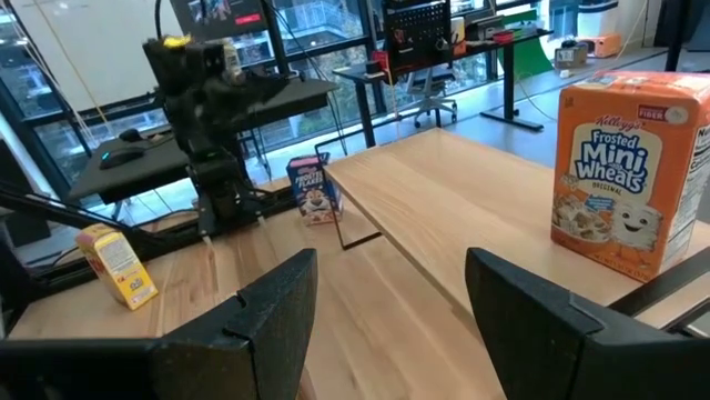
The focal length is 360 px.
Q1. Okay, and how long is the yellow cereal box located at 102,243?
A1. 137 mm, roughly.

